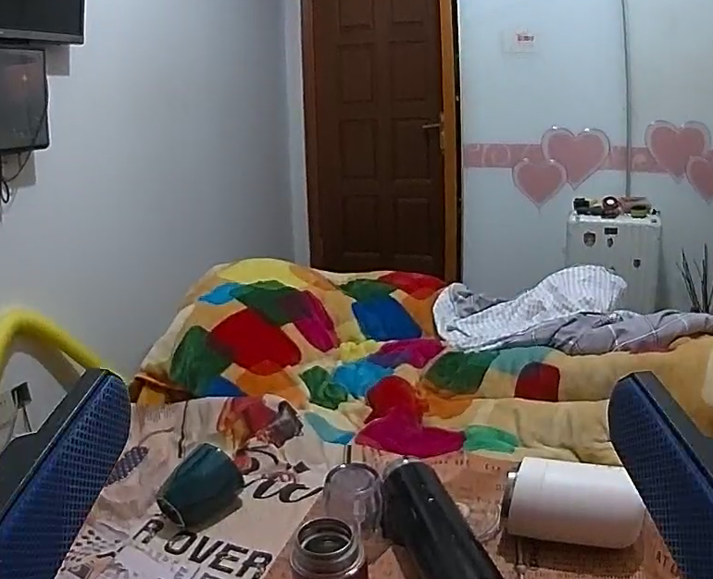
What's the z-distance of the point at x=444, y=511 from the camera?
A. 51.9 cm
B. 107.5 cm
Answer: A
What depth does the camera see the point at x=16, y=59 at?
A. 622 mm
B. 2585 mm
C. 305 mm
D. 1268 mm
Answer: D
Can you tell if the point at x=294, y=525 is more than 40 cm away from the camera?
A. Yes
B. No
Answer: A
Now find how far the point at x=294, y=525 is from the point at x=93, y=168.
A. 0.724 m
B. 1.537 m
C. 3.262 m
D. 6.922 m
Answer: B
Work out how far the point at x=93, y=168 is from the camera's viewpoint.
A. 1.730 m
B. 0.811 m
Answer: A
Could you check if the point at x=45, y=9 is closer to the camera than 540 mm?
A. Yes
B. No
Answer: B
